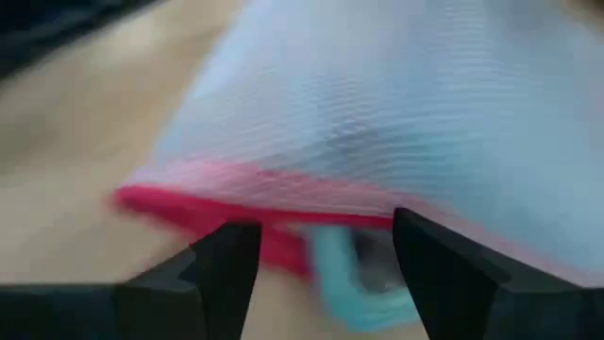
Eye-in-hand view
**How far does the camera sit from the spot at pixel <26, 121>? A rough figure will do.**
approximately 0.13 metres

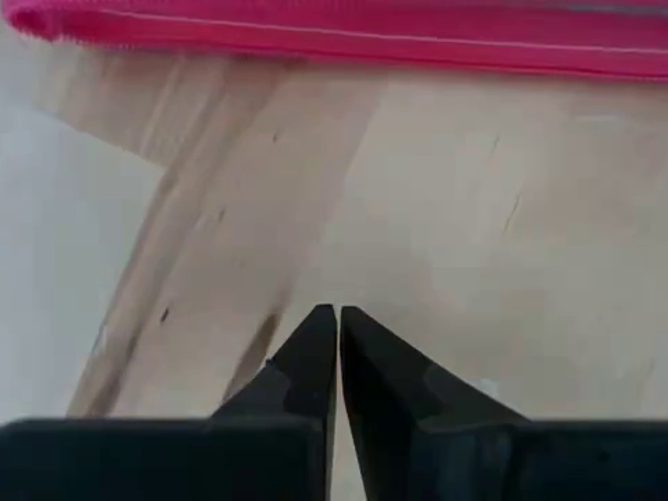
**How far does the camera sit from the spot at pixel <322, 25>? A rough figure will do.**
approximately 0.11 metres

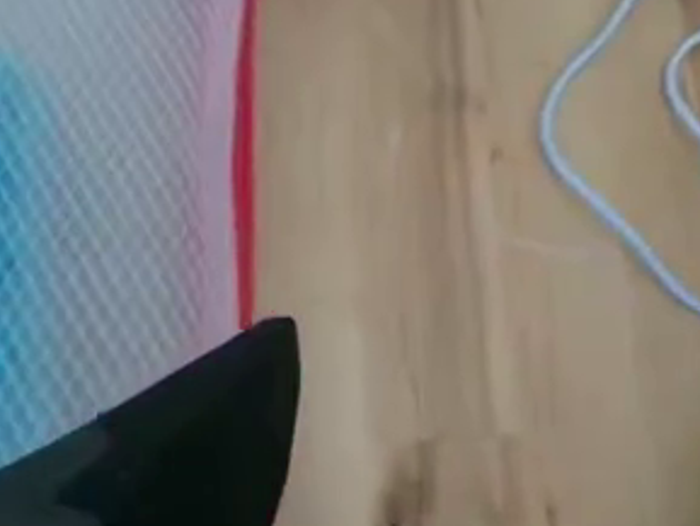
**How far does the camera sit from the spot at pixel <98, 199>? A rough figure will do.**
approximately 0.21 metres

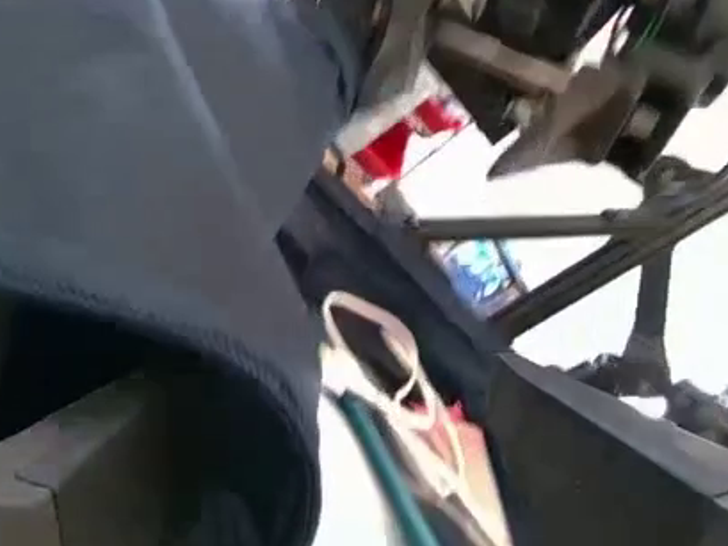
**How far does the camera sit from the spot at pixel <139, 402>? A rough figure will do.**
approximately 0.07 metres

